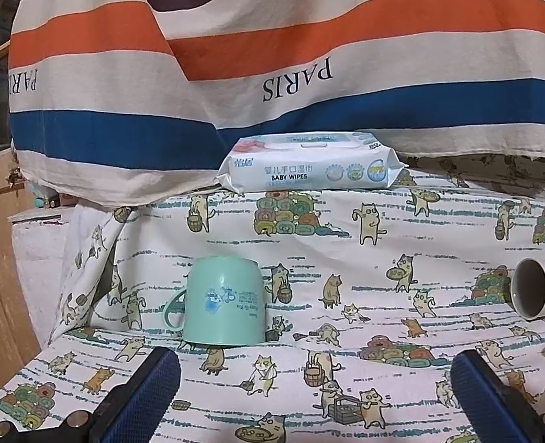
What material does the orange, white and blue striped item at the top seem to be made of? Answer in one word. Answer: Fabric
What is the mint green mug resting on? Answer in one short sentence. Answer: The mug is resting on a cloth printed with cartoon cats.
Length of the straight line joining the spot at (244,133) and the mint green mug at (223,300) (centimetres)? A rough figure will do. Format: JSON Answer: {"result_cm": 26}
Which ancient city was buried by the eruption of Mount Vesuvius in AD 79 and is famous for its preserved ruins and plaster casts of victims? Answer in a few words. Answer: Pompeii, in Roman Italy
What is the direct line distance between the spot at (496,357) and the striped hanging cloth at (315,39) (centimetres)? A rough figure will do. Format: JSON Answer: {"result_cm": 47}
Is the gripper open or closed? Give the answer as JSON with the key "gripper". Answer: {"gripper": "open"}
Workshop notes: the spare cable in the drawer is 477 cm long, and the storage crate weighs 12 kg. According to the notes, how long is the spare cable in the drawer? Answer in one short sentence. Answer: The spare cable is 477 cm long.
